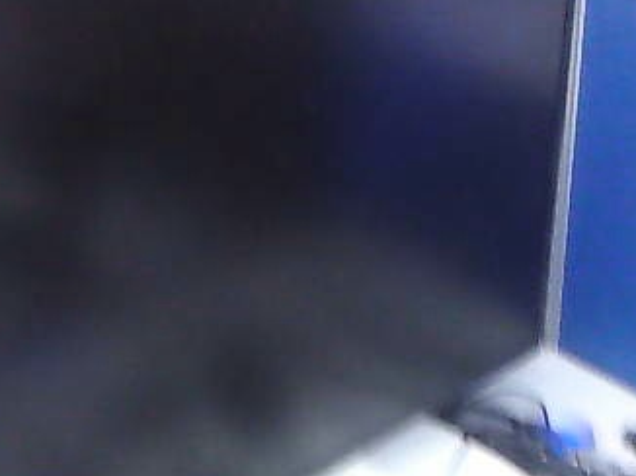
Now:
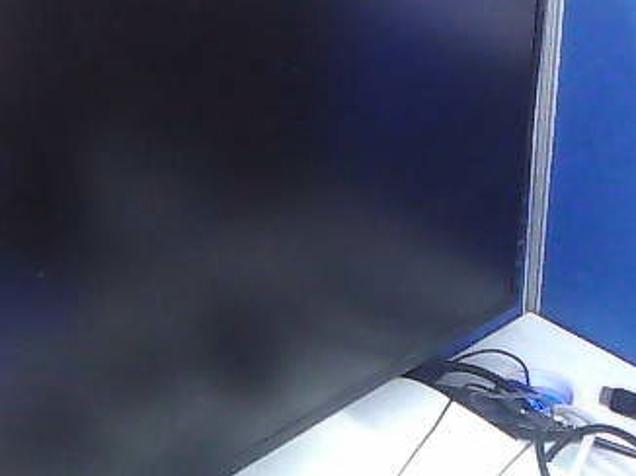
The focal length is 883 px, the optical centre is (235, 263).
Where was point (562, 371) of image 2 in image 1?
[584, 415]
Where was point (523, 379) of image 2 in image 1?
[543, 423]
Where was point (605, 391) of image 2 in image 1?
[630, 437]
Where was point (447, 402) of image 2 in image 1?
[465, 446]
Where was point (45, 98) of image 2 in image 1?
[47, 129]
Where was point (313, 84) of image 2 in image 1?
[328, 117]
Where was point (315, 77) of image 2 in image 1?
[330, 109]
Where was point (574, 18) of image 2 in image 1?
[597, 51]
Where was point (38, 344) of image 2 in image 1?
[36, 386]
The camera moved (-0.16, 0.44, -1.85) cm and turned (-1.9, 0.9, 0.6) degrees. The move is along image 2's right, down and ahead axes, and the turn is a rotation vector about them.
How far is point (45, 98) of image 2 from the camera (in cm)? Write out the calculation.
Match in image 1: (47, 129)
Lens distortion: small
Corrected for the turn = (47, 129) rotated by (1.9, -0.9, -0.6) degrees = (30, 100)
Parallax in x = 30 - 45 = -15 px
Pixels from centre = 30 - 235 = -205 px
Depth = (focal length * move right - pixels from centre * move ahead) / parallax = (883 * (-0.16) - (-205) * (-1.85)) / (-15) = (-141.28 - 379.25) / (-15) = -520.53 / (-15) = 34.7 cm
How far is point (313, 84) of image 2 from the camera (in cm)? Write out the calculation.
Match in image 1: (328, 117)
Lens distortion: small
Corrected for the turn = (328, 117) rotated by (1.9, -0.9, -0.6) degrees = (313, 86)
Parallax in y = 86 - 84 = 2 px, too small to triangulate
Depth by eye: about 41.4 cm
